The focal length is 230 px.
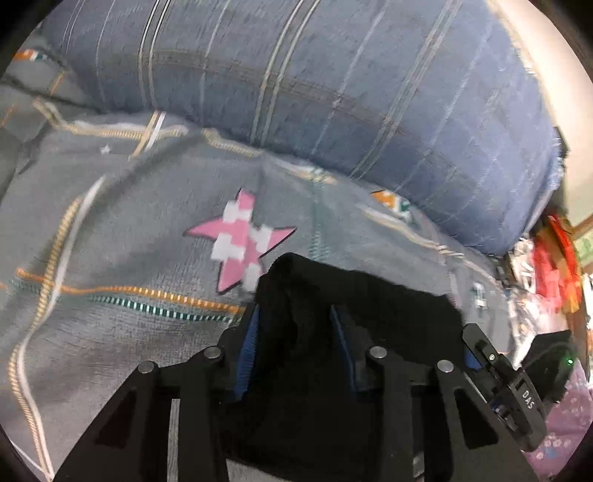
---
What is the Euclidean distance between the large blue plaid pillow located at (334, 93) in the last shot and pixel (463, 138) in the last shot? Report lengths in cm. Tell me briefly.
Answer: Best guess: 21.6 cm.
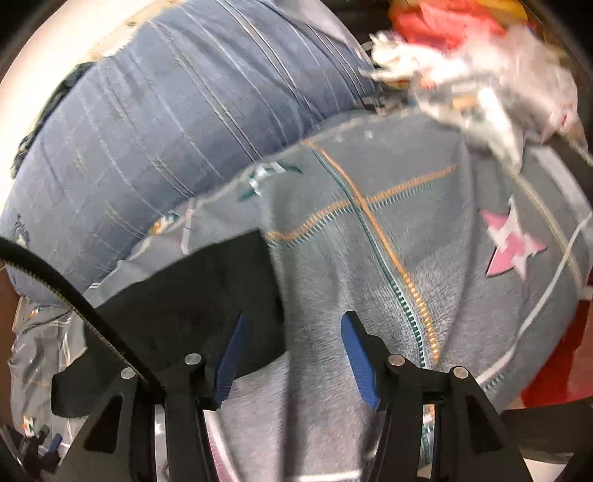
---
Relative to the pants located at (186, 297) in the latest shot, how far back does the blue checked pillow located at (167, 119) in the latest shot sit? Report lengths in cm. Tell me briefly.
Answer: By about 13.1 cm.
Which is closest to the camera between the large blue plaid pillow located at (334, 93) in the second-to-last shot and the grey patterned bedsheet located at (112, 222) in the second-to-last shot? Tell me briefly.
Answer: Closer: the grey patterned bedsheet
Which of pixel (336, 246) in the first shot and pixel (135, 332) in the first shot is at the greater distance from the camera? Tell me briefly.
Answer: Probably pixel (336, 246) in the first shot.
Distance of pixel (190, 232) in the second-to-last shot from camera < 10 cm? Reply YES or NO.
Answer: NO
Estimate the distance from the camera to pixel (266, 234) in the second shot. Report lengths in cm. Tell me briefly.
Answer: Around 22.4 cm.
